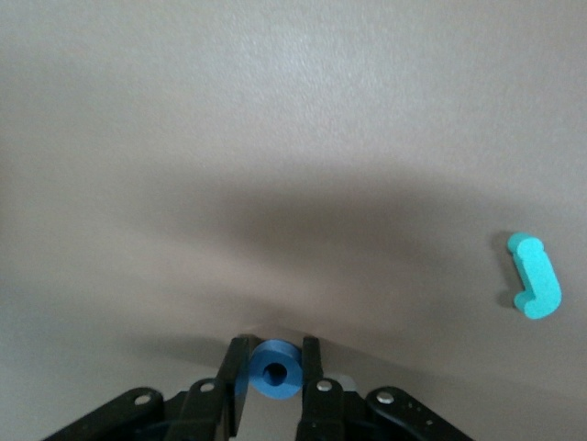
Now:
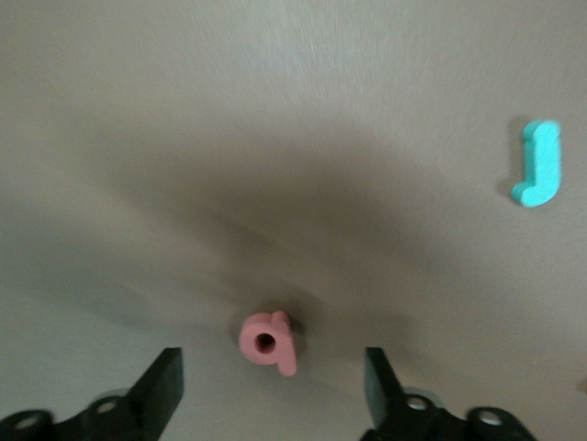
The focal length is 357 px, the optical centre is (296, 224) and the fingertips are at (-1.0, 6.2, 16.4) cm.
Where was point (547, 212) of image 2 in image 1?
[552, 326]
